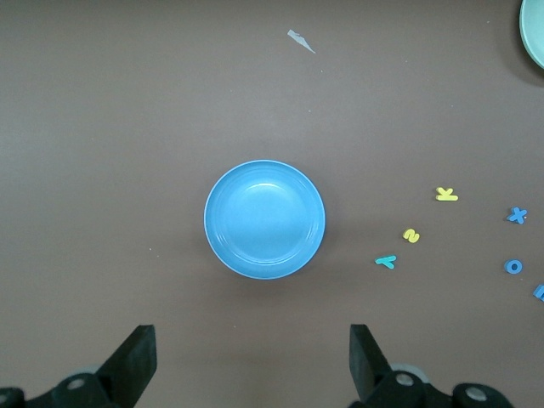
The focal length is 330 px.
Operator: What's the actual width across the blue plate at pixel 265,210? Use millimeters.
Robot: approximately 198 millimeters
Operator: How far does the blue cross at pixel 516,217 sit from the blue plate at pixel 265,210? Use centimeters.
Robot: approximately 42.3 centimeters
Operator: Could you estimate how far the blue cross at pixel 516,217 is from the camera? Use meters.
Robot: approximately 0.550 meters
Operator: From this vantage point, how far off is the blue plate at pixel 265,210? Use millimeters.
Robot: approximately 554 millimeters
